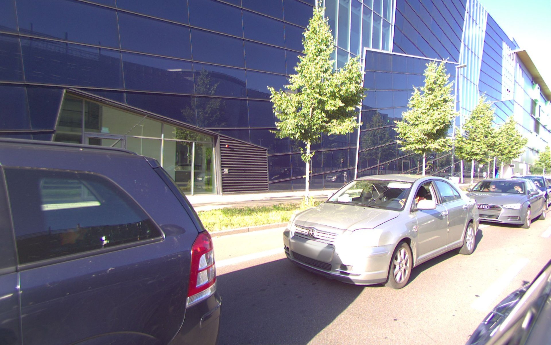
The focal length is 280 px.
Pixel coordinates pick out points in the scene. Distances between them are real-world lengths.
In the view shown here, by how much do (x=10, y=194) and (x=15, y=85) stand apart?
9.98m

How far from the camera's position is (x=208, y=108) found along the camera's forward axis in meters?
12.3

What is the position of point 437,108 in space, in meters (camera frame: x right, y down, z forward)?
(8.70, -3.07, 14.98)

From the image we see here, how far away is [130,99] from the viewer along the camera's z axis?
10.3 m

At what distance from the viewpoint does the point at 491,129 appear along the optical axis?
22304 mm

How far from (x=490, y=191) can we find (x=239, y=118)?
32.6 feet

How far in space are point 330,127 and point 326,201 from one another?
547cm

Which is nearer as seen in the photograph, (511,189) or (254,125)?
(511,189)

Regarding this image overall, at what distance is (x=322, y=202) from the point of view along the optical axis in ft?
16.0

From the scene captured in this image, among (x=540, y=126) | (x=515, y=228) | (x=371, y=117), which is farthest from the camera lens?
(x=540, y=126)

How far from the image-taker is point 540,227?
800cm

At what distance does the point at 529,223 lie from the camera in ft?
26.7

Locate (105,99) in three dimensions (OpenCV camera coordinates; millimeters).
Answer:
(-5749, -2308, 9850)

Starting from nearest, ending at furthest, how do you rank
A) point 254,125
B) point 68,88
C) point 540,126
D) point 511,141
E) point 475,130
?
1. point 68,88
2. point 254,125
3. point 475,130
4. point 511,141
5. point 540,126

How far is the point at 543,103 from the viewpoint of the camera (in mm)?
69642

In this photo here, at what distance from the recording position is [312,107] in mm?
10237

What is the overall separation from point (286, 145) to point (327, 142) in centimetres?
349

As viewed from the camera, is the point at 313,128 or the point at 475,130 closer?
the point at 313,128

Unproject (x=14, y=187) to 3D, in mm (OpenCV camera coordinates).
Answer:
(-1088, 73, 1204)

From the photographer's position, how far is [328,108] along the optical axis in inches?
369

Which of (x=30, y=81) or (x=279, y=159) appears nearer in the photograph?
(x=30, y=81)

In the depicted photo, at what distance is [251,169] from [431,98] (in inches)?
420

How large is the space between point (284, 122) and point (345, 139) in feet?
29.2
